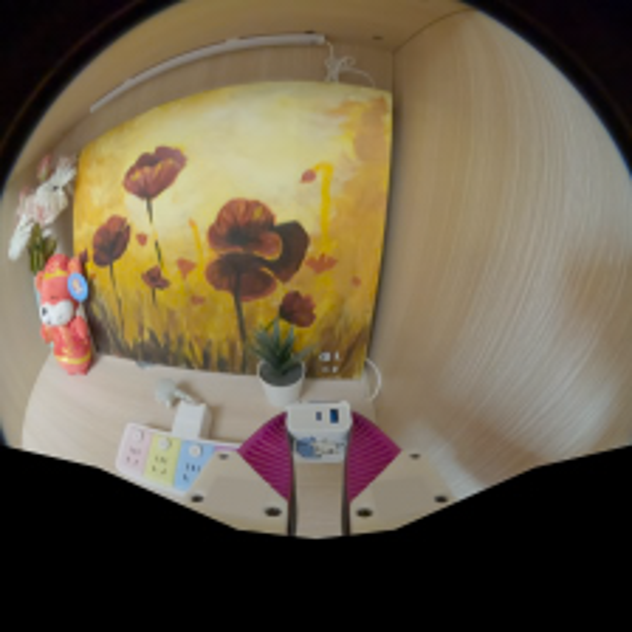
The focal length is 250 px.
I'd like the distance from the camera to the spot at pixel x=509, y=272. roughly 99 millimeters
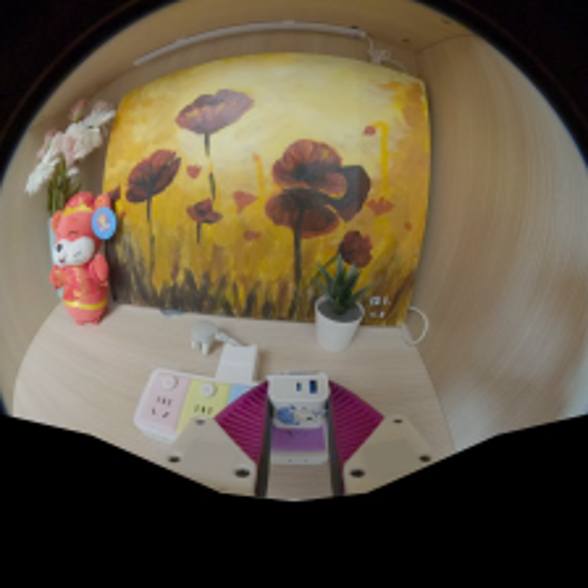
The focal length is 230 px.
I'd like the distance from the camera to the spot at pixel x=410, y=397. roughly 229 millimeters
